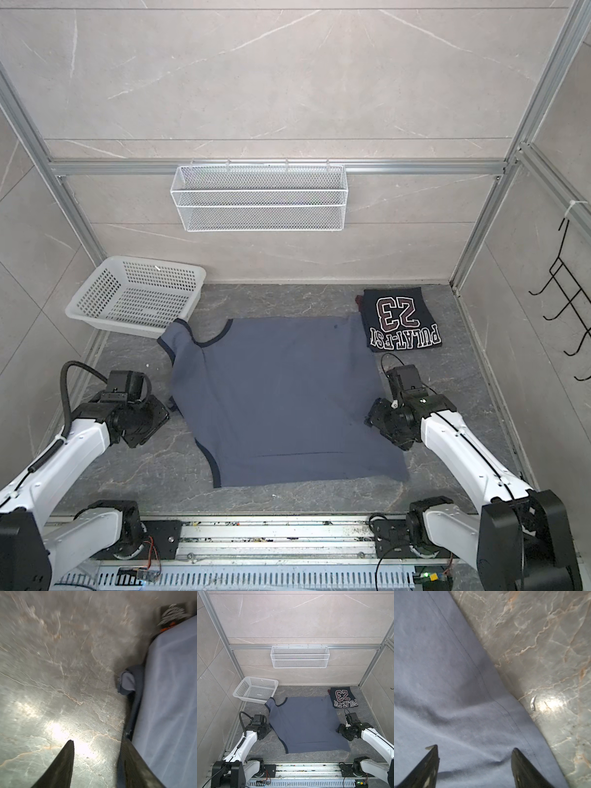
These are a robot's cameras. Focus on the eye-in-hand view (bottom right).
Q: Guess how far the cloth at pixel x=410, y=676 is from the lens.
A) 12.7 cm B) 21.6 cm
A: A
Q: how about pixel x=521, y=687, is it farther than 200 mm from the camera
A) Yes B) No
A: B
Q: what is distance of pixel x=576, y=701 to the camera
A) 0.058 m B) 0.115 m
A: B
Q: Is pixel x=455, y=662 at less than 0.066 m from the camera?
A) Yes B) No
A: B
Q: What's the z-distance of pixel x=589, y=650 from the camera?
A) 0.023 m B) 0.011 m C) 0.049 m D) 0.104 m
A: D
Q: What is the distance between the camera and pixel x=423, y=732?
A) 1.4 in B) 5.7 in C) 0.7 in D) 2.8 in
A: B
